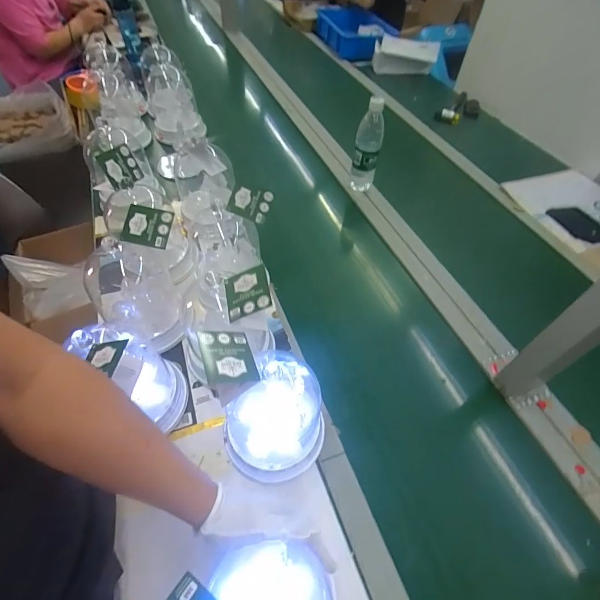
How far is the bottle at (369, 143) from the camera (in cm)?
86.4
